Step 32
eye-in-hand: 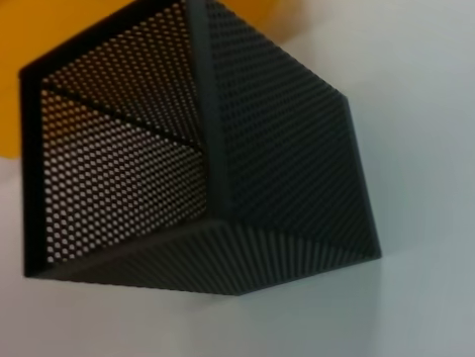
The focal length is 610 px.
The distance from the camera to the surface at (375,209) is 24 centimeters.
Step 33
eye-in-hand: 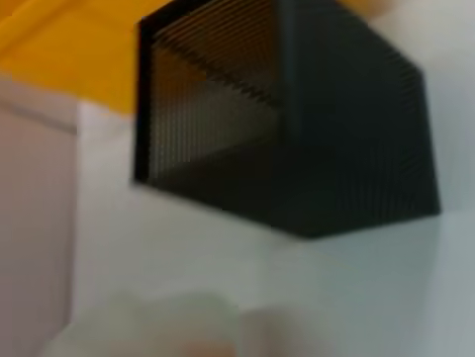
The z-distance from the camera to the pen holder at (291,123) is 19 centimeters.
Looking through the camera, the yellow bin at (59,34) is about 31 centimeters away.
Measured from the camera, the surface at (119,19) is 30 centimeters away.
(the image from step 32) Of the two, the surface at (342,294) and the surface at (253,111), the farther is the surface at (342,294).
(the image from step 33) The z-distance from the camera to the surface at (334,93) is 21 centimeters.
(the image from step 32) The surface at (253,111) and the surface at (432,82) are 9 centimeters apart.
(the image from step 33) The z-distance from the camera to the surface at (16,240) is 41 centimeters.
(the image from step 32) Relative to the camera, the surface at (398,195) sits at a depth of 24 centimeters.
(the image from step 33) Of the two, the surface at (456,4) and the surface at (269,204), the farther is the surface at (456,4).
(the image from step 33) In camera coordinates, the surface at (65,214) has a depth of 44 centimeters.
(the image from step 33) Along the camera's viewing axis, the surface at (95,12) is 29 centimeters out.
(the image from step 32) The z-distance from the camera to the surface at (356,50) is 27 centimeters.
